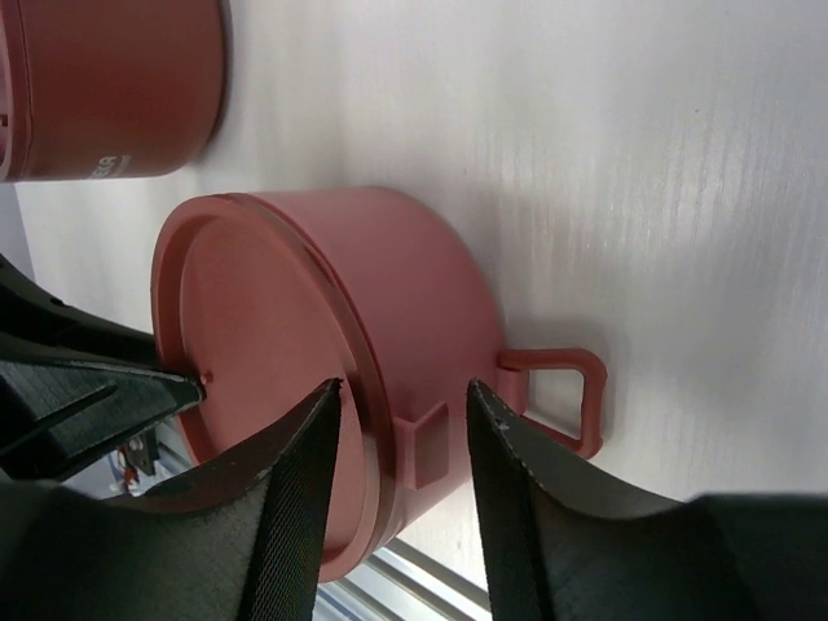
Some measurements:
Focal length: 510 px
- does the gripper need to shift left to line up with the maroon disc lid at pixel (251, 316)
Reply YES or NO.
- YES
- How much does the wrist need to advance for the fingertips to be even with the maroon disc lid at pixel (251, 316)?
- Close to 1.6 inches.
